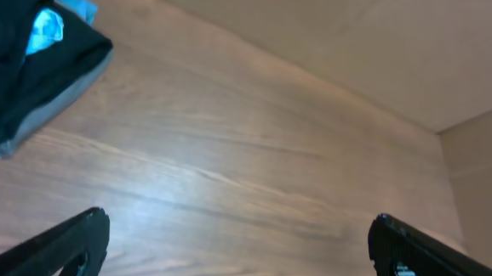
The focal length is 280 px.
- What's the forward offset of the dark cloth at x=15, y=83 from the fingertips along the tool axis?
- 10.3 inches
- How far does the dark cloth at x=15, y=83 sit to either side of the jaws?
- left 11.2 inches
